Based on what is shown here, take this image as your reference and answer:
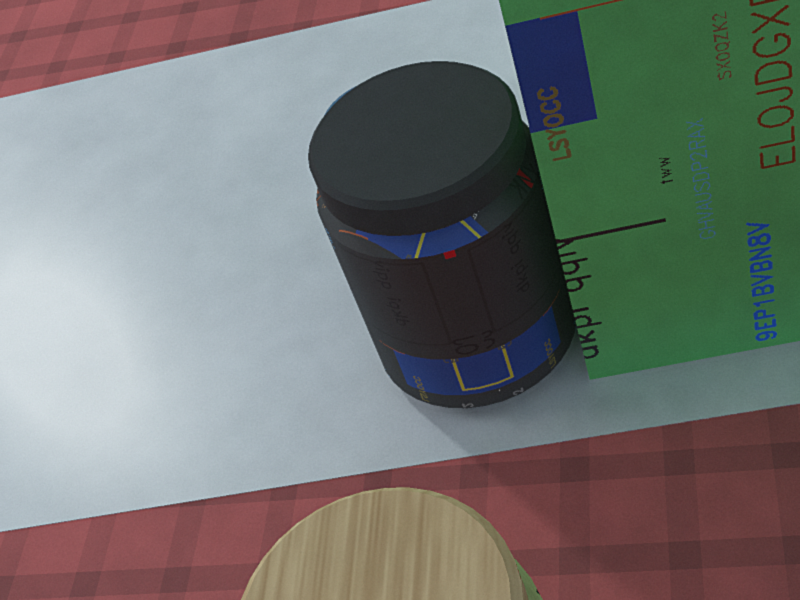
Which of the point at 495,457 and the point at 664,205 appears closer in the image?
the point at 664,205

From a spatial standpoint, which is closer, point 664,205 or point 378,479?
point 664,205

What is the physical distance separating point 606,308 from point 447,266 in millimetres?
60

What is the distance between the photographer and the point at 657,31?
333 millimetres

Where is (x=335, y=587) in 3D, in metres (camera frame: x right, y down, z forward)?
(-0.013, 0.056, 0.249)

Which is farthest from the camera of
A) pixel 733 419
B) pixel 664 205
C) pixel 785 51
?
pixel 733 419

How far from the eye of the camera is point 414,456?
0.437 metres

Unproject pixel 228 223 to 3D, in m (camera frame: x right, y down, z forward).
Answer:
(-0.073, -0.033, 0.543)

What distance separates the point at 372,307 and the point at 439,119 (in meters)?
0.066

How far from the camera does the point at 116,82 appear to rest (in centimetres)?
63.6

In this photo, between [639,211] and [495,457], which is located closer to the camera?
[639,211]

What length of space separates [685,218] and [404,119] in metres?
0.091

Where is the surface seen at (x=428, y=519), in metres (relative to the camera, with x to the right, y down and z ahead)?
(0.006, 0.044, 0.254)

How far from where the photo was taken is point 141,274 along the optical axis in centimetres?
53.6

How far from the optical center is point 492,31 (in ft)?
1.919

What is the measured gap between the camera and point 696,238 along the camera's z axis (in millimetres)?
390

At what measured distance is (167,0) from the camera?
2.219 feet

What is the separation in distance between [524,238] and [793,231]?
0.082 meters

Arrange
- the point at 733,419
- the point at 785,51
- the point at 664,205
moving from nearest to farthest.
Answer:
the point at 785,51 < the point at 664,205 < the point at 733,419

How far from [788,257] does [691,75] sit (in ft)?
0.273

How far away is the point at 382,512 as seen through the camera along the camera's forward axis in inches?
10.16

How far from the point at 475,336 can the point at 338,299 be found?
10.0 cm

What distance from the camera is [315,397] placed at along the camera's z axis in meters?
0.466
